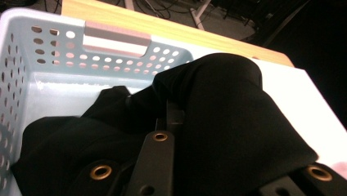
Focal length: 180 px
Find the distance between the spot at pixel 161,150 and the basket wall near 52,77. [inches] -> Approximately 9.0 in.
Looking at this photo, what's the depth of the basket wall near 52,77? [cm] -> Approximately 23.1 cm.
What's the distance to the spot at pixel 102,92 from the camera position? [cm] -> Approximately 25.1 cm.
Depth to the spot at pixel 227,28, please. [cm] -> Approximately 213.4 cm.
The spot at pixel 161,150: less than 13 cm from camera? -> Yes.
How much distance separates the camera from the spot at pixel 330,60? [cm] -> Approximately 120.0 cm.
